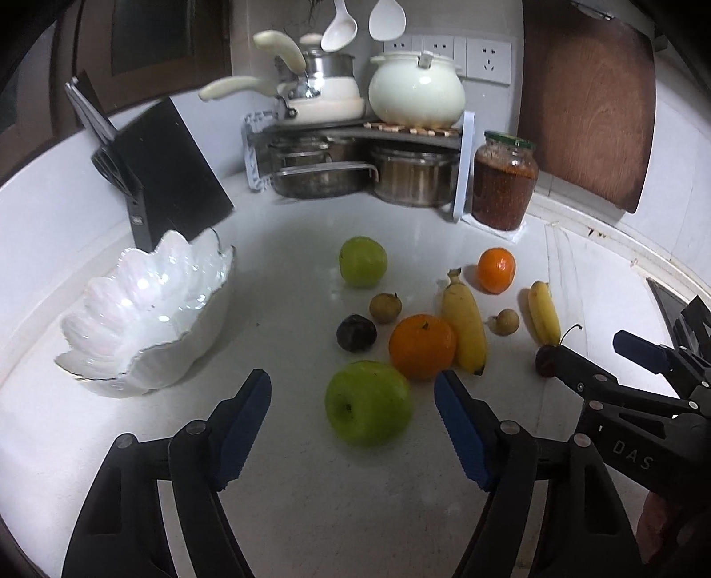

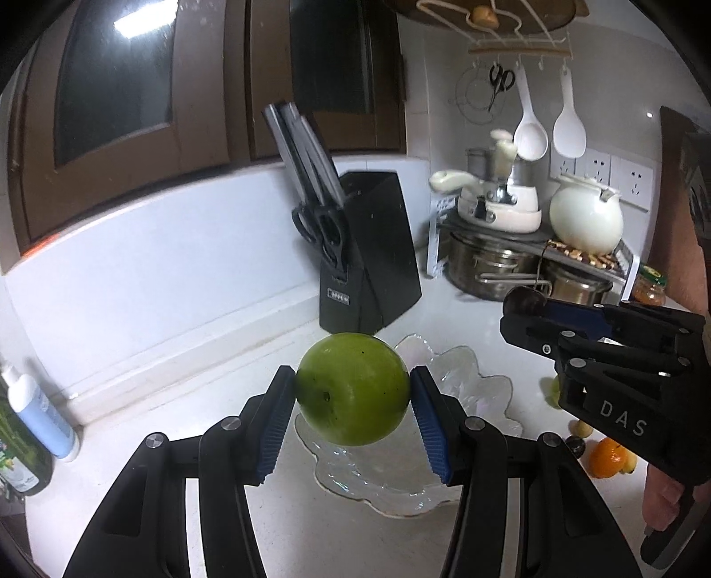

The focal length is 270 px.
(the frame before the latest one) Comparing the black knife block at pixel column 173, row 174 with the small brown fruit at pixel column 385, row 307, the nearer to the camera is the small brown fruit.
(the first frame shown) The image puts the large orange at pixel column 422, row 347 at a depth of 173 mm.
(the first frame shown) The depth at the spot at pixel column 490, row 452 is 63 mm.
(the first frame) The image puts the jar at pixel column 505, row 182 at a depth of 312 mm.
